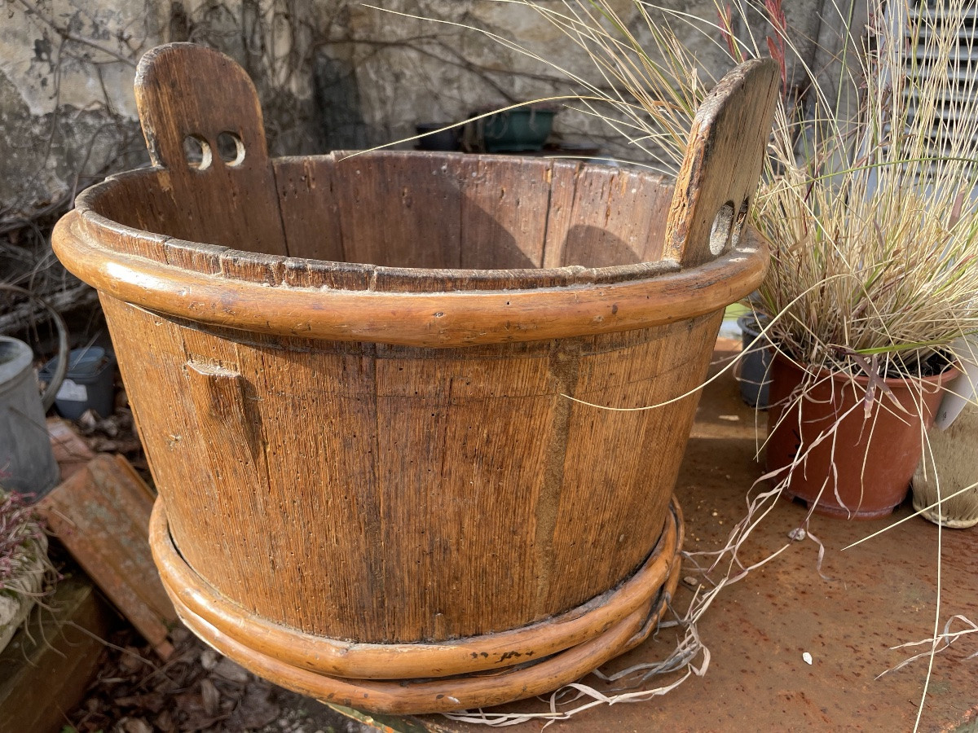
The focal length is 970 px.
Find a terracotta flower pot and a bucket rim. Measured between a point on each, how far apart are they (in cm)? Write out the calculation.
Terracotta flower pot: at (852, 445), depth ≈ 79.7 cm
Bucket rim: at (390, 288), depth ≈ 52.1 cm
Offset across the image ≈ 36.9 cm
Depth offset = 79.7 - 52.1 = 27.6 cm
Distance = √(offset across the image² + depth offset²) = √(36.9² + 27.6²) = 46.1 cm
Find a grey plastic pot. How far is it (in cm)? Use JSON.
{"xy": [754, 363], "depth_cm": 108.3}
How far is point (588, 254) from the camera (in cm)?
88.0
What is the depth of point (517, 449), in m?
0.571
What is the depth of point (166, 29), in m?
1.371
